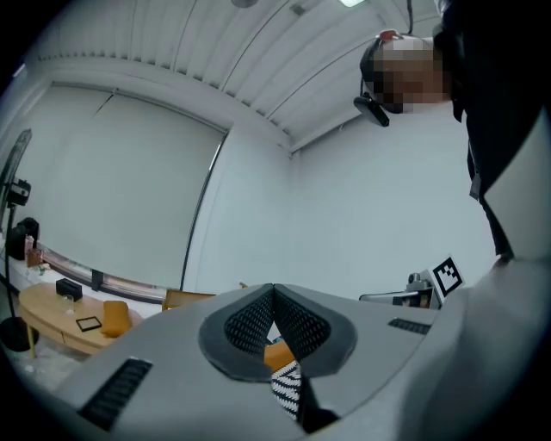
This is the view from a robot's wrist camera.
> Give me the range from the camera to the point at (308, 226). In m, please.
1.43
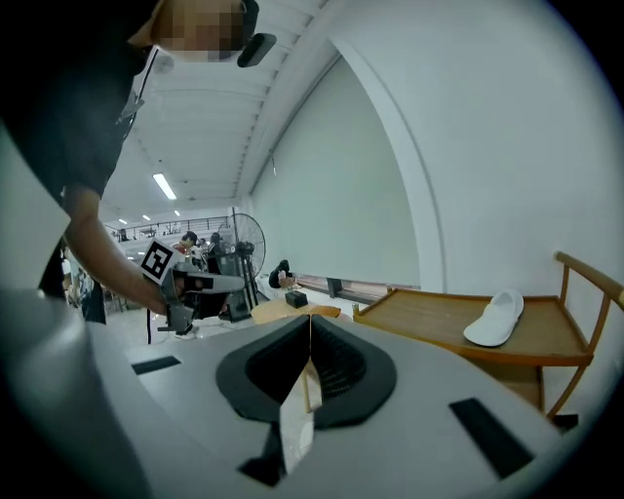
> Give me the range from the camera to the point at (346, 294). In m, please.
1.28
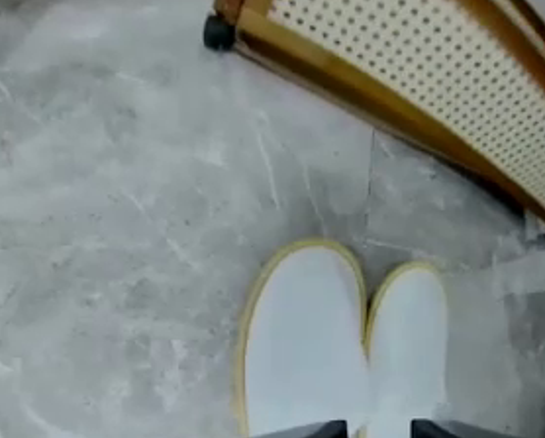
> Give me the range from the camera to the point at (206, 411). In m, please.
0.19
